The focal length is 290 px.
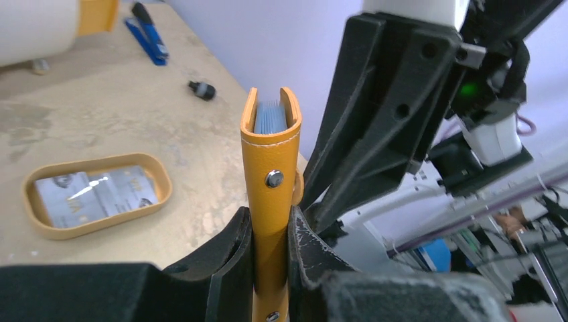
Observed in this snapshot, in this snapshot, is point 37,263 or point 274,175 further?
point 37,263

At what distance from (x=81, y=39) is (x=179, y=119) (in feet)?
0.832

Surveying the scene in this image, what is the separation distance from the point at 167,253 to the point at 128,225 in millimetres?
77

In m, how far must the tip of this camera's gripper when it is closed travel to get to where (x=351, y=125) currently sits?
0.073

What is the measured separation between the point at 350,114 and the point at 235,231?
10.3 cm

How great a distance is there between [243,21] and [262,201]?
0.828m

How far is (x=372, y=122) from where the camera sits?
0.525 feet

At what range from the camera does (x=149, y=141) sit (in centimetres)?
56.7

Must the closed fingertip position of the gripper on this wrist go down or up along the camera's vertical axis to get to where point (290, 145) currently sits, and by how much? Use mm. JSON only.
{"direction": "up", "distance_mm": 31}

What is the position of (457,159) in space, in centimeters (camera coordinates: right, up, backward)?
(27.8, 0.7, -47.0)

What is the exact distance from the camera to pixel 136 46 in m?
0.687

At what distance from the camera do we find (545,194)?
607 millimetres

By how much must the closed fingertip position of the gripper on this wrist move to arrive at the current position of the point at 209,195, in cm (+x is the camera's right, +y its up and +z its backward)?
(-15.2, -4.0, -44.0)

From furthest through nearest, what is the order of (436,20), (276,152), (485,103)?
(485,103) → (436,20) → (276,152)

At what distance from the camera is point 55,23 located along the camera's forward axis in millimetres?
409

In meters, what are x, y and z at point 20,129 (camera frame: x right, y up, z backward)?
(-0.412, 0.052, -0.437)

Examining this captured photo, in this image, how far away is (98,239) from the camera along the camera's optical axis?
1.385ft

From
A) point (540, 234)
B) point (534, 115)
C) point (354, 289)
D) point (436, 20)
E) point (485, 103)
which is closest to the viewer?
point (354, 289)

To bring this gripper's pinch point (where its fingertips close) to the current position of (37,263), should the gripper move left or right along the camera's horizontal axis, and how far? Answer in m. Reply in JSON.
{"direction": "left", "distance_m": 0.316}

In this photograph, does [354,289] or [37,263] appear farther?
[37,263]

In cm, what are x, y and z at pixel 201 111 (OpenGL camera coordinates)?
(-21.4, 12.9, -70.6)

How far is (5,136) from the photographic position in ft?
1.380

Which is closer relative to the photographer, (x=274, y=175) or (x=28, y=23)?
(x=274, y=175)

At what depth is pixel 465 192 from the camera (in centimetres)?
46.4

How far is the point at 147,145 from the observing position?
1.836 ft

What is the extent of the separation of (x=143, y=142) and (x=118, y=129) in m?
0.048

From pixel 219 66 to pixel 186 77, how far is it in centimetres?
14.9
